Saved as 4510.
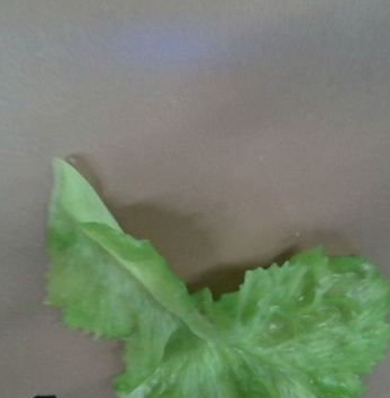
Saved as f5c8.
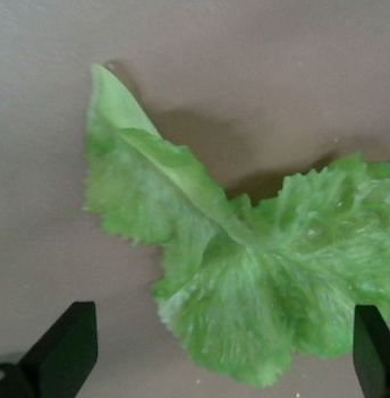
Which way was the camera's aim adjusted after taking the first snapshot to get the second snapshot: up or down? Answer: down
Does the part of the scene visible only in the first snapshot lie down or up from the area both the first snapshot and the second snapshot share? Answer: up
